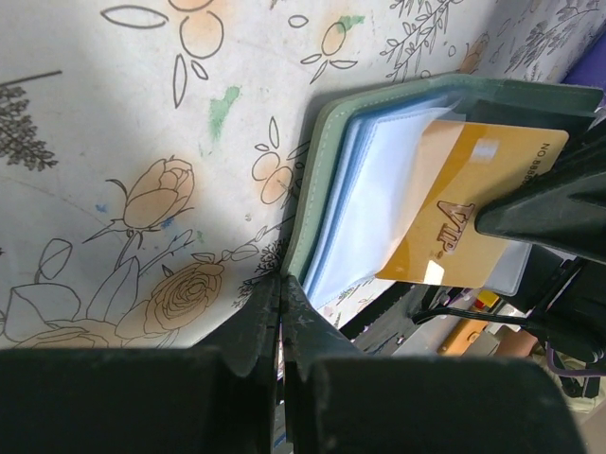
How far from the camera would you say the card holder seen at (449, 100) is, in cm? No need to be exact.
15 centimeters.

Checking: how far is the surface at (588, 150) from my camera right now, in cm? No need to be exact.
16 centimeters.

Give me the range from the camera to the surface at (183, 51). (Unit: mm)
75 millimeters.

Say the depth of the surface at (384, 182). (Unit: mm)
148 millimeters.

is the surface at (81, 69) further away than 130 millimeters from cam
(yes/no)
No.

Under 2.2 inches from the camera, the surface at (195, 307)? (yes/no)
No.

